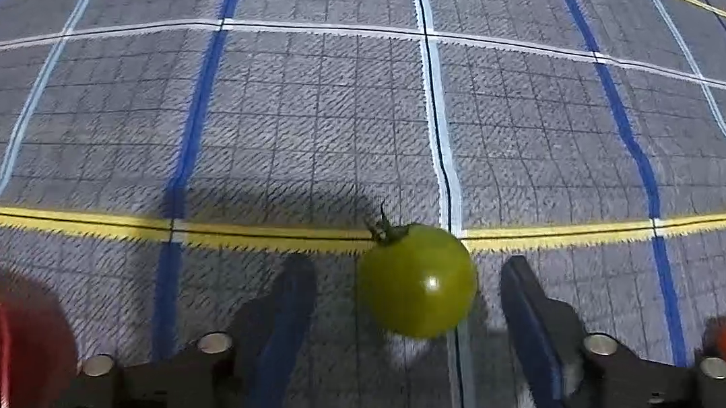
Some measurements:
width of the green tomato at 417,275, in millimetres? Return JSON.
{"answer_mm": 36}
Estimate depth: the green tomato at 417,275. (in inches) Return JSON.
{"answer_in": 4}
